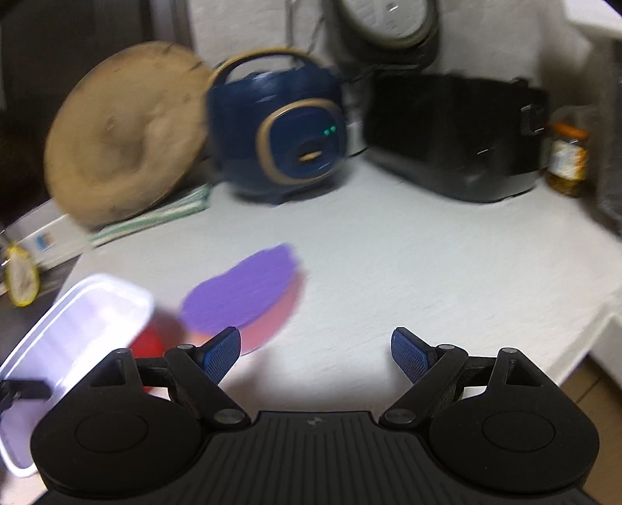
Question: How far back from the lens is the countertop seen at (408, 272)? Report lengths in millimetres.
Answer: 262

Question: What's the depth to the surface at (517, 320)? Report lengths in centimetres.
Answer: 19.1

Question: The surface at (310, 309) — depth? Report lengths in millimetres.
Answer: 242

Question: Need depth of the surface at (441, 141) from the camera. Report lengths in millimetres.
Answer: 332

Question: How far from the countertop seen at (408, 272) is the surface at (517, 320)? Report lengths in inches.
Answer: 4.4

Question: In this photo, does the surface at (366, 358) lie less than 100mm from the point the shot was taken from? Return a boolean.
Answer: false

